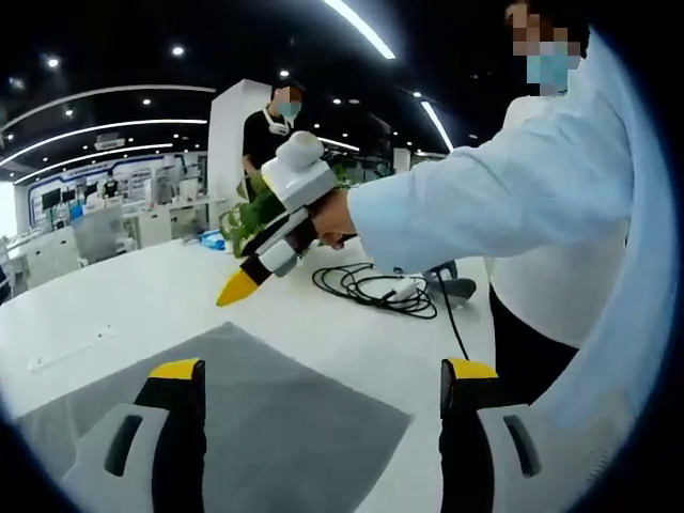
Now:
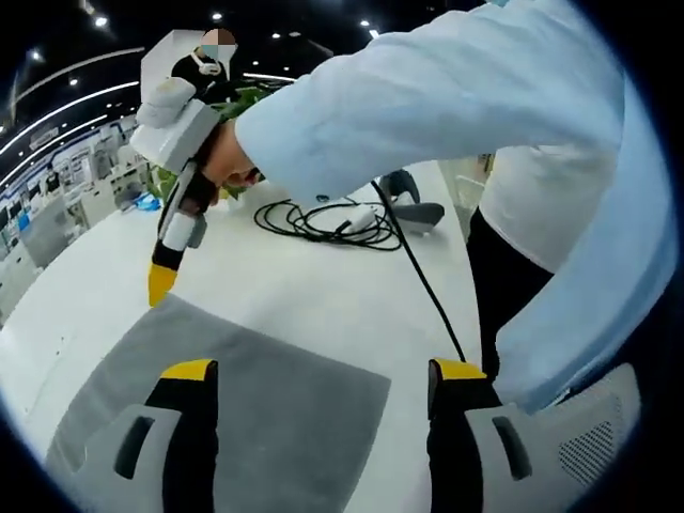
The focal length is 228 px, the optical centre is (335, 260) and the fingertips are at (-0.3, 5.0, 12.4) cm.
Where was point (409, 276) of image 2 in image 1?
[441, 339]
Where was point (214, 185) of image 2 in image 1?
[316, 234]
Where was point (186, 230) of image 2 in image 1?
[285, 256]
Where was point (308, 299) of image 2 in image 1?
[351, 348]
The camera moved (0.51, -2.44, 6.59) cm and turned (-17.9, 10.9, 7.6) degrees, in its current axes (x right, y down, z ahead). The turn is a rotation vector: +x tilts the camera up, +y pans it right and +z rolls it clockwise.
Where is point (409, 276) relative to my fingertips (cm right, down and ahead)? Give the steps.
Match in image 1: (441, 339)
Lens distortion: too large to triangulate
Depth ~ 33.9 cm
Right of the camera ~ 11.5 cm
Down from the camera ~ 2.4 cm
From the fingertips = (right, down, depth) - fingertips = (11.5, 2.4, 33.9) - (-0.3, 5.0, 12.4) = (11.8, -2.6, 21.5) cm
Between the fingers? no
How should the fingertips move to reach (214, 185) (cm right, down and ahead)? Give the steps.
Match in image 1: (316, 234)
Lens distortion: too large to triangulate
Depth ~ 16.0 cm
Right of the camera ~ -9.9 cm
Down from the camera ~ -6.2 cm
From the fingertips = (right, down, depth) - fingertips = (-9.9, -6.2, 16.0) - (-0.3, 5.0, 12.4) = (-9.6, -11.2, 3.6) cm
Between the fingers? no
